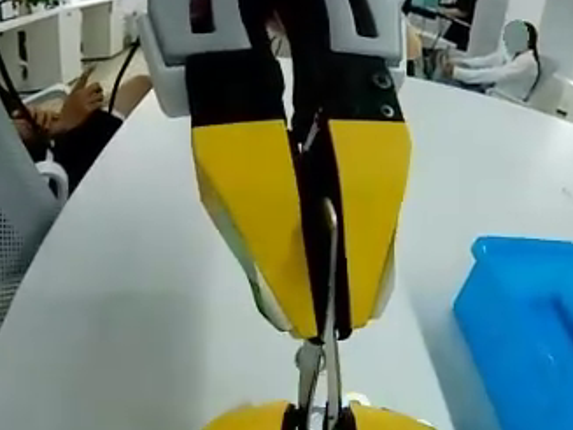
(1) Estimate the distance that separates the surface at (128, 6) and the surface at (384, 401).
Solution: 482.8 cm
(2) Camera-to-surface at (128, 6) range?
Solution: 368.8 cm
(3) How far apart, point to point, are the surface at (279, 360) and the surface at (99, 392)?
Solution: 9.3 cm
